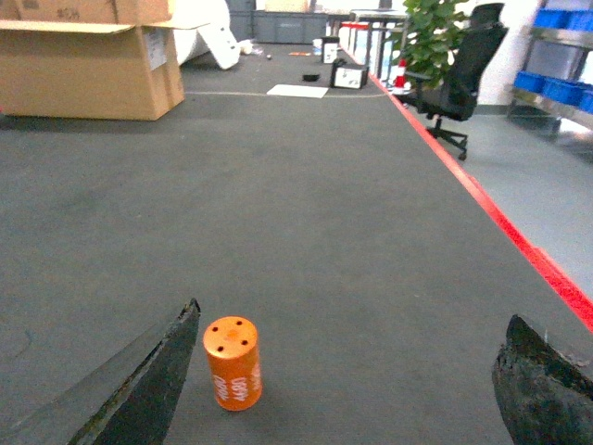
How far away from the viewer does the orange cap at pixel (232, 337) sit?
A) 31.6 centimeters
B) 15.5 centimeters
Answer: A
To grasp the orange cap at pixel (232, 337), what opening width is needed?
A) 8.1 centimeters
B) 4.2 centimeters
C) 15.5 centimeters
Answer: B
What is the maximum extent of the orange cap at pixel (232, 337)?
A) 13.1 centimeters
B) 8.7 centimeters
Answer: B
